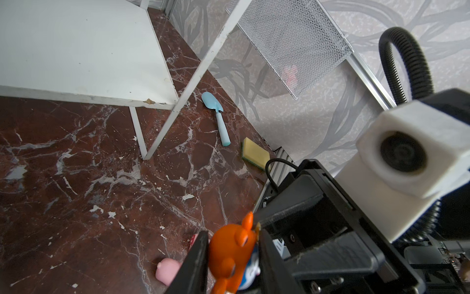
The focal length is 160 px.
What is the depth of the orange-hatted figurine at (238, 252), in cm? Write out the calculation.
Actual span ≈ 2.5 cm
Edges: (208, 254), (258, 251)
Span in pixels = √((258 − 208)² + (254 − 251)²) = 50 px
Distance from the camera = focal length × actual span / span in pixels = 160 × 2.5 / 50 = 8.0 cm
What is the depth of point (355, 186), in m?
0.12
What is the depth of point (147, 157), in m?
0.32
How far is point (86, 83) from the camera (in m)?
0.17
